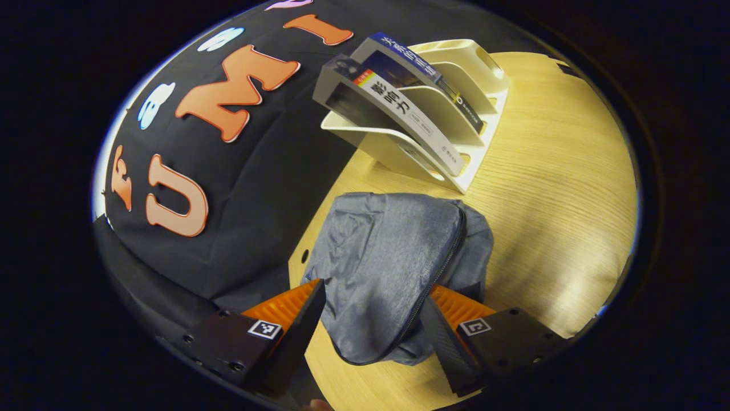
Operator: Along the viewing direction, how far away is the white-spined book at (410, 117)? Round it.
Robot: The white-spined book at (410, 117) sits about 19 cm away.
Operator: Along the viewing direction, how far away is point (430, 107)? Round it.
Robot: Point (430, 107) sits about 21 cm away.
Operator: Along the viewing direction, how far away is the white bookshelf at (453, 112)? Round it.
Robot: The white bookshelf at (453, 112) sits about 20 cm away.
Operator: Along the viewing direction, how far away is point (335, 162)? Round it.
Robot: Point (335, 162) sits about 65 cm away.
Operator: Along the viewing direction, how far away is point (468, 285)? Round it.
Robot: Point (468, 285) sits about 16 cm away.
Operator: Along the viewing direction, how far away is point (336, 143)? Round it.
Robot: Point (336, 143) sits about 63 cm away.
